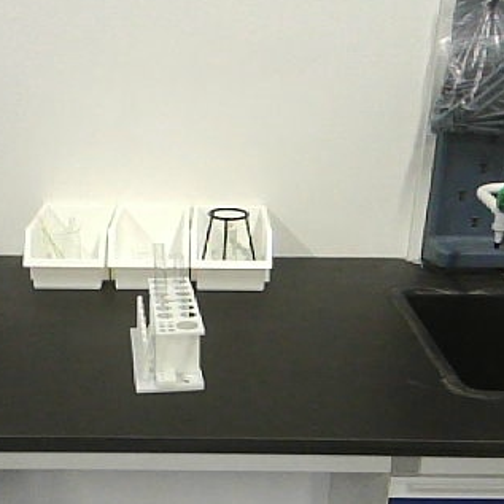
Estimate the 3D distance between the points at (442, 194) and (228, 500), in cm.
76.7
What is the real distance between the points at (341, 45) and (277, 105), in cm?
16.2
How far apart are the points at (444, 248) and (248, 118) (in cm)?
47.8
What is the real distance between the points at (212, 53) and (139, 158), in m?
0.250
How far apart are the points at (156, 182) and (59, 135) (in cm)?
21.9
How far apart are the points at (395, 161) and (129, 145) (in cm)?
54.1
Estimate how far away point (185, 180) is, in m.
1.624
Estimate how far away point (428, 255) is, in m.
1.606
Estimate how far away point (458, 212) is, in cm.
162.7
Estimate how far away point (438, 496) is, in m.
1.094
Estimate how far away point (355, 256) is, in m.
1.676
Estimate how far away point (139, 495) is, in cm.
151.2
